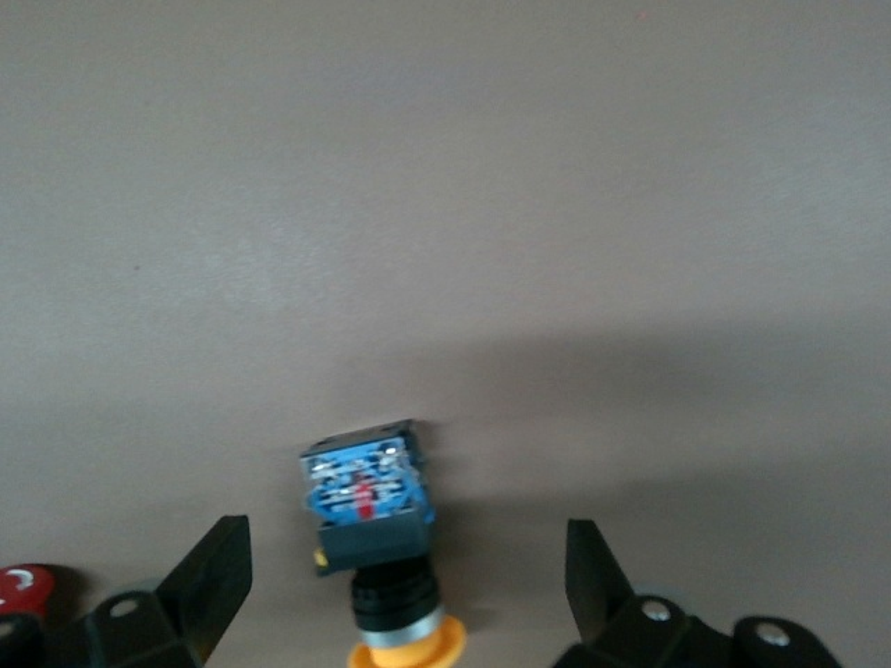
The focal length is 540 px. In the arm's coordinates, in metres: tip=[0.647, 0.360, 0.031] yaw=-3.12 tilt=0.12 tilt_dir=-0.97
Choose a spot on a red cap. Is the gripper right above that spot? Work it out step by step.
Red cap: at (25, 585)
Where the gripper would land: (415, 526)
Error right in the picture ~ -0.144 m
Error up in the picture ~ -0.028 m
Picture right, in the arm's axes = (cos(yaw), sin(yaw)) = (cos(-3.12), sin(-3.12)) = (-1.000, -0.022)
Picture up, in the arm's axes = (-sin(yaw), cos(yaw)) = (0.022, -1.000)
Move = error right * picture right + error up * picture up = -0.144 * (-1.000, -0.022) + (-0.028) * (0.022, -1.000) = (0.143, 0.031) m
Target = tip + move = (0.647, 0.360) + (0.143, 0.031) = (0.790, 0.391) m
Distance to move = sqrt(0.143**2 + 0.031**2) = 0.146 m
Lined up (within 0.02 m)? 0.146 >= 0.02, so no
